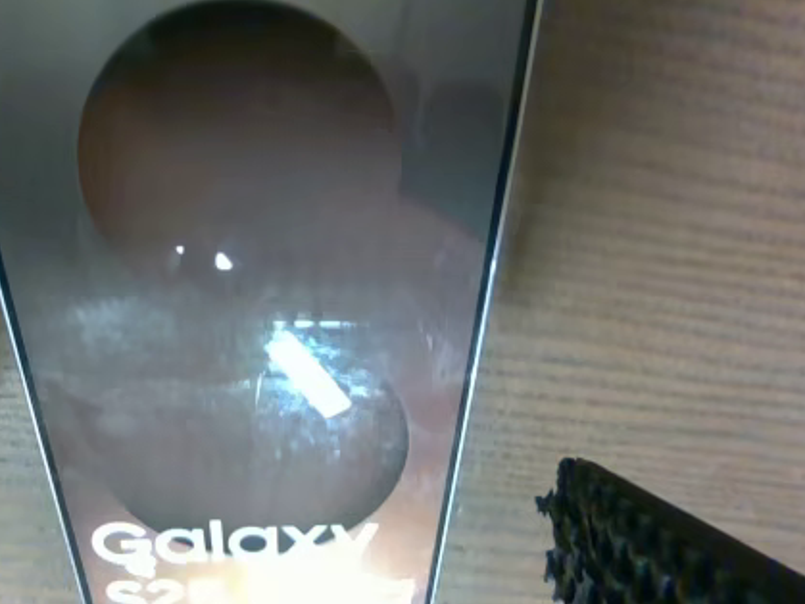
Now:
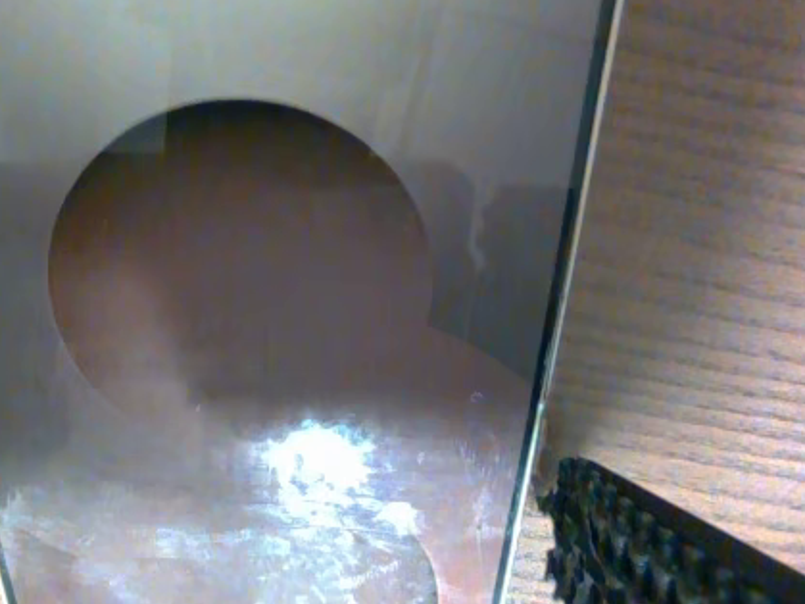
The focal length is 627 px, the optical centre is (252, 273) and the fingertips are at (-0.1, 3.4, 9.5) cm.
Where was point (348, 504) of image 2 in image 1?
[333, 355]
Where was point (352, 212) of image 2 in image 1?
[332, 99]
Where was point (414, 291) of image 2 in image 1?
[383, 172]
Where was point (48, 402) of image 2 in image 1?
[79, 275]
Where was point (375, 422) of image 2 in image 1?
[353, 283]
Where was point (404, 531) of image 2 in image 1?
[380, 379]
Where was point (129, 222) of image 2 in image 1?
[145, 114]
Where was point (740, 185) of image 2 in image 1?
[663, 76]
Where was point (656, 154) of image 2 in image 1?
[588, 50]
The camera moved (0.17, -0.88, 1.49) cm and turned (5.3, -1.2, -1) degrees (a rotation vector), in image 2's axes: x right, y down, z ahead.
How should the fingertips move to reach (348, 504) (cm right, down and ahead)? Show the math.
Same point in image 1: (333, 355)
Lens distortion: small
With the camera's turn undone = (333, 355) rotated by (-5.3, 1.2, 1) degrees = (346, 417)
Parallax in y = 417 - 504 = -87 px
Pixels from centre = 417 - 273 = 144 px
Depth = (focal length · move down - pixels from centre · move ahead) / parallax = (627 · (-0.88) - 144 · 1.49) / (-87) = (-551.76 - 214.56) / (-87) = -766.32 / (-87) = 8.8 cm
Right of the camera = (x - centre x) · depth / focal length = (348 - 252) · 8.8 / 627 = 1.3 cm
Down from the camera = (y - centre y) · depth / focal length = (504 - 273) · 8.8 / 627 = 3.2 cm
From the fingertips = (right, down, depth) - fingertips = (1.3, 3.2, 8.8) - (-0.1, 3.4, 9.5) = (1.4, -0.2, -0.7) cm
Is that point where the fingertips would close? yes
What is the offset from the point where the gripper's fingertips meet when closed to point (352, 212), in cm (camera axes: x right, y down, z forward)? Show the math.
Same point in image 1: (332, 99)
Lens distortion: small
With the camera's turn undone = (332, 99) rotated by (-5.3, 1.2, 1) degrees = (346, 161)
Parallax in y = 161 - 212 = -51 px
Pixels from centre = 161 - 273 = -112 px
Depth = (focal length · move down - pixels from centre · move ahead) / parallax = (627 · (-0.88) - (-112) · 1.49) / (-51) = (-551.76 - (-166.88)) / (-51) = -384.88 / (-51) = 7.5 cm
Right of the camera = (x - centre x) · depth / focal length = (352 - 252) · 7.5 / 627 = 1.2 cm
Down from the camera = (y - centre y) · depth / focal length = (212 - 273) · 7.5 / 627 = -0.7 cm
From the fingertips = (right, down, depth) - fingertips = (1.2, -0.7, 7.5) - (-0.1, 3.4, 9.5) = (1.3, -4.1, -2.0) cm
Is that point where the fingertips would close? no
